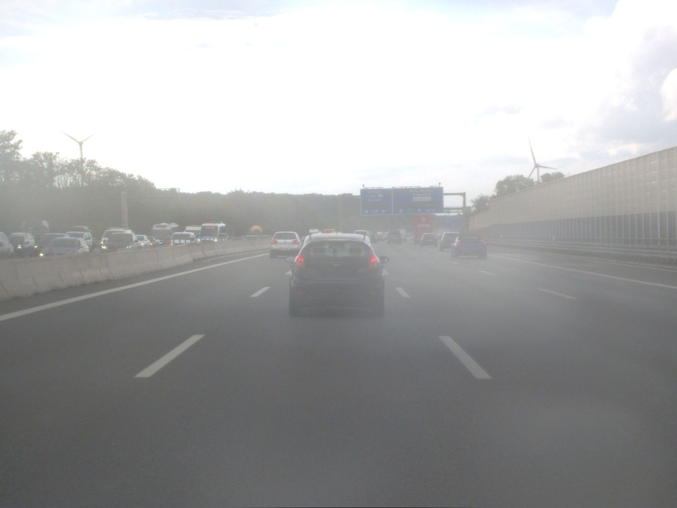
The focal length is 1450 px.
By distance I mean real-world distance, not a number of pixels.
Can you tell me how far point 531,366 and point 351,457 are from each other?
6.87 m

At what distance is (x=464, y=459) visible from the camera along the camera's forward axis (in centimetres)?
958

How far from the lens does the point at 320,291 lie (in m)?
23.4

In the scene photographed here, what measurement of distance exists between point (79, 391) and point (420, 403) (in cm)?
317

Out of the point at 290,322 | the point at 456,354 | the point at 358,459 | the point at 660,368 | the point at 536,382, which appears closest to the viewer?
the point at 358,459

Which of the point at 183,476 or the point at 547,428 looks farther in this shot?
the point at 547,428

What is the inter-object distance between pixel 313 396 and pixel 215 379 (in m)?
1.75

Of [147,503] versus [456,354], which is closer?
[147,503]

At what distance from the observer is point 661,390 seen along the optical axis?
1382 cm

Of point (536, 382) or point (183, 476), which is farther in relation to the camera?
point (536, 382)

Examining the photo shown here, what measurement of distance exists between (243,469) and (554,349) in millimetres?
10042

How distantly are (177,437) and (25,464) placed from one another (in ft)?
4.89

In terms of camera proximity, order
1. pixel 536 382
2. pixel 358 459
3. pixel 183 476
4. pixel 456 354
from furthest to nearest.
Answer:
pixel 456 354 > pixel 536 382 > pixel 358 459 > pixel 183 476

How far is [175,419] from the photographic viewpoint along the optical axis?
11622mm

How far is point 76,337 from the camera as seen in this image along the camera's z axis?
65.2 ft

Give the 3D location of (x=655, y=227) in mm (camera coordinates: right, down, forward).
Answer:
(17046, -1399, 77884)

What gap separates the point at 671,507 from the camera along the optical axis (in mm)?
7953

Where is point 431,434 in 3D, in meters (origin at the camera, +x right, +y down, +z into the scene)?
(0.70, 1.34, 10.81)

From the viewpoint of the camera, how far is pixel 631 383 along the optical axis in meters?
14.4

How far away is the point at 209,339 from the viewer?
19483 millimetres

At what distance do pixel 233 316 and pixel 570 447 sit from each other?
15.2 m

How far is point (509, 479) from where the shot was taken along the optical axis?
8.89 m

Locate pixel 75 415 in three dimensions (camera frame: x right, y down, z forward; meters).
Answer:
(-2.13, 1.30, 11.79)
